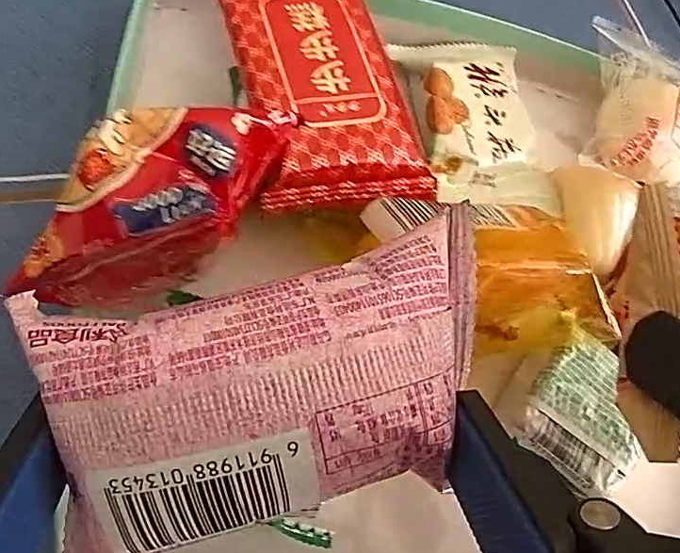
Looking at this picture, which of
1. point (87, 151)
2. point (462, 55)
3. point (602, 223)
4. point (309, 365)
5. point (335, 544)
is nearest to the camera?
point (309, 365)

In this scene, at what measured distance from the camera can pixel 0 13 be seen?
0.195 meters

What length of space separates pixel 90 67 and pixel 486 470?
201 millimetres

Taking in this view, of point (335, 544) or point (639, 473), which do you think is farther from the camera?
point (639, 473)

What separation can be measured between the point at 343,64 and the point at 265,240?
0.067 metres

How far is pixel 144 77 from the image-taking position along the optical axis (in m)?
0.207

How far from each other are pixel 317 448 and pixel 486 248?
0.095 meters

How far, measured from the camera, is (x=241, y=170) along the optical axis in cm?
14.9

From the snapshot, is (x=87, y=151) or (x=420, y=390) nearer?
(x=420, y=390)

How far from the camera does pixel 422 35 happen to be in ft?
0.803

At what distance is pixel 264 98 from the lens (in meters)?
0.178

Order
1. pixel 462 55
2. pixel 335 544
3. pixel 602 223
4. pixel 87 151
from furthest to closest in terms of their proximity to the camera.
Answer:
pixel 462 55 → pixel 602 223 → pixel 335 544 → pixel 87 151

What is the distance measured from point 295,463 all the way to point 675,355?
0.282 ft

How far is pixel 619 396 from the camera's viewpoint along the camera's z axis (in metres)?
0.151

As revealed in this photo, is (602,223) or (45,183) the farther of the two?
(602,223)

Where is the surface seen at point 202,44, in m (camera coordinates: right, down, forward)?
(-0.054, -0.095, 0.219)

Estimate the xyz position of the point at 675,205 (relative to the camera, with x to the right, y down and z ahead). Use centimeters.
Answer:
(16.1, -3.1, 24.1)

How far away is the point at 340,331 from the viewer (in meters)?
0.096

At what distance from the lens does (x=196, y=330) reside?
94mm

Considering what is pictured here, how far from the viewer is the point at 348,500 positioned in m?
0.184

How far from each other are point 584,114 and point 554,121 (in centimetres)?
2.6

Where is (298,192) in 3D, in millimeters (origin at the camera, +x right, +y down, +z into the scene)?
(-13, -26, 176)

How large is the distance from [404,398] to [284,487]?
0.083 ft
